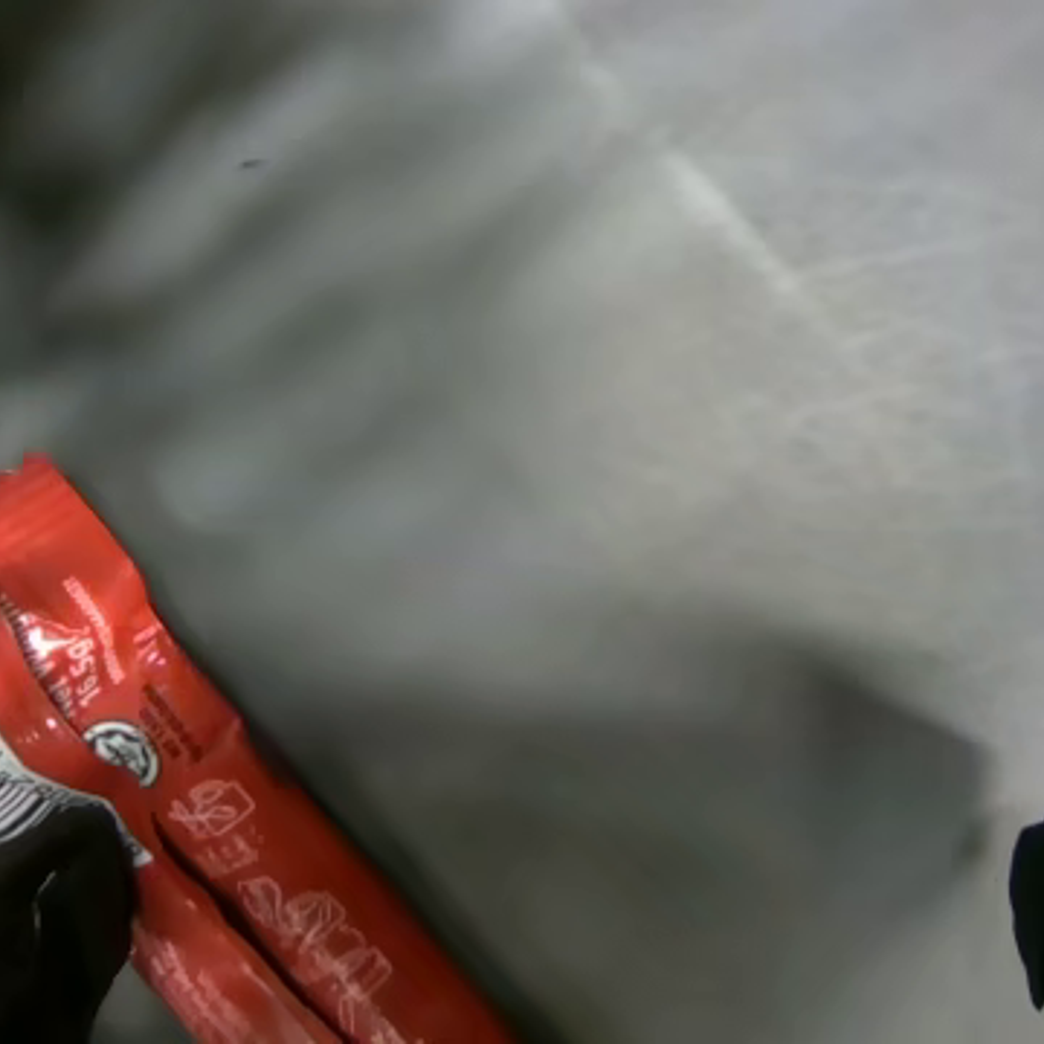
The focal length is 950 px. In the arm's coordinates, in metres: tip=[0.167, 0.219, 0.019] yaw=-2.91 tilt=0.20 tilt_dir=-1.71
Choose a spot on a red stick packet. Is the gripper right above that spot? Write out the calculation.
Red stick packet: pixel (4, 607)
Spot straight below the gripper: (563, 773)
Offset right in the picture ≈ -0.058 m
Offset up in the picture ≈ 0.023 m
Picture right, in the arm's axes = (cos(yaw), sin(yaw)) = (cos(-2.91), sin(-2.91)) = (-0.973, -0.230)
Picture up, in the arm's axes = (-sin(yaw), cos(yaw)) = (0.230, -0.973)
Move = offset right * picture right + offset up * picture up = -0.058 * (-0.973, -0.230) + 0.023 * (0.230, -0.973) = (0.062, -0.009) m
Goal = tip + move = (0.167, 0.219) + (0.062, -0.009) = (0.229, 0.210) m
Distance to move = sqrt(0.062^2 + (-0.009)^2) = 0.063 m
Lined up (within 0.02 m)? 0.063 >= 0.02, so no
